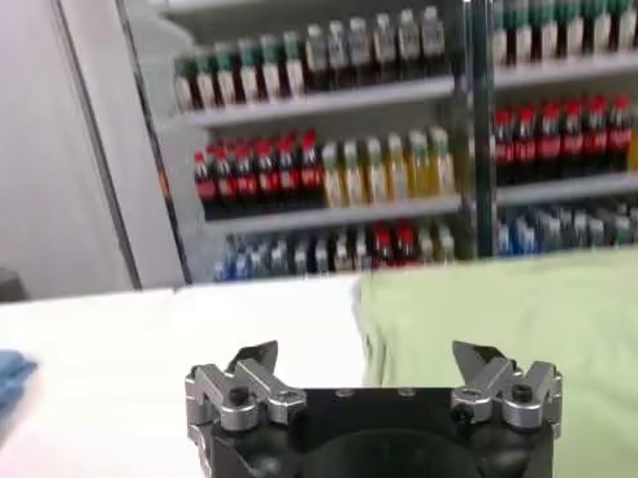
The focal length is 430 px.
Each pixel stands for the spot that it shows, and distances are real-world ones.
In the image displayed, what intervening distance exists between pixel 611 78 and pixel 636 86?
7.7 cm

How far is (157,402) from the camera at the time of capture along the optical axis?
1.433 ft

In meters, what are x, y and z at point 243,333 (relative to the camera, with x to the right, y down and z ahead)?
(-0.089, 0.113, 0.515)

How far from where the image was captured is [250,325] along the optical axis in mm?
526

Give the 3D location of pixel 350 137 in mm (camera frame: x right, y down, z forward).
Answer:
(99, -320, 1340)

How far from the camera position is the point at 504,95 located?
4.067 ft

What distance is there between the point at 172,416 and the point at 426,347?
0.26m

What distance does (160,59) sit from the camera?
1339 mm

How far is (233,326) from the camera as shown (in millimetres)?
532

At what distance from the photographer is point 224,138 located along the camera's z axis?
137.8 centimetres

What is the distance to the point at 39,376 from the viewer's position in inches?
20.10

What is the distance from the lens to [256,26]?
125.5 cm

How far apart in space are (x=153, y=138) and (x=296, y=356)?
103.8 cm

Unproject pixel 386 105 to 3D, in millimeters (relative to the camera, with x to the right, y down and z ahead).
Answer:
(210, -411, 1310)

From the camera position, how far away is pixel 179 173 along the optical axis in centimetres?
145.3
